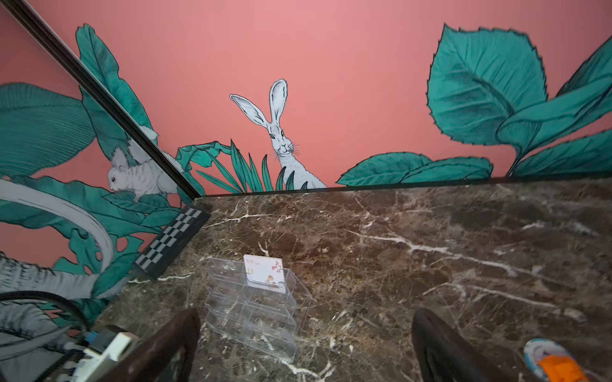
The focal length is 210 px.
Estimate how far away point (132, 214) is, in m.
0.747
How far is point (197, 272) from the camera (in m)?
0.584
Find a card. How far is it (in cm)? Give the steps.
Location: (264, 268)
Endpoints: (262, 284), (265, 256)
Size in the image = sqrt((265 - 262)^2 + (284 - 256)^2) = 28 px
True size: about 4.9 cm
Depth = focal length * true size / size in the image = 210 * 4.9 / 28 = 36.8 cm
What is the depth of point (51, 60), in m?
0.597
